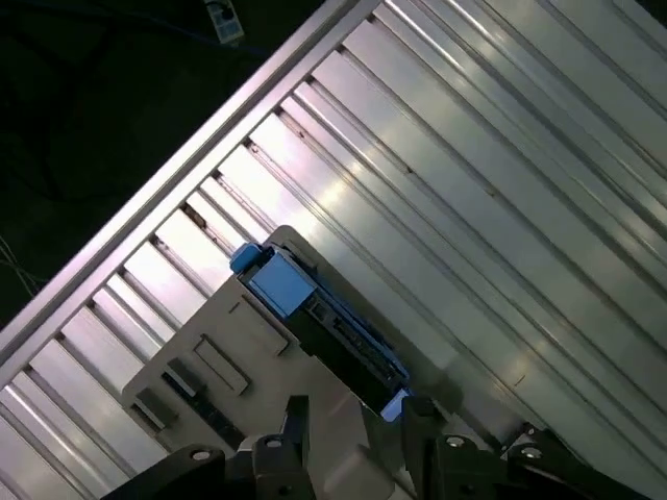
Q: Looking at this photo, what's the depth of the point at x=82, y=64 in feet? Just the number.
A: 3.9
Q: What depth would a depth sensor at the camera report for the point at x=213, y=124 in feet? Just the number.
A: 1.2
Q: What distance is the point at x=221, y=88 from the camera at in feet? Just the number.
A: 3.9
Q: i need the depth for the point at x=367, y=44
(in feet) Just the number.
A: 1.2
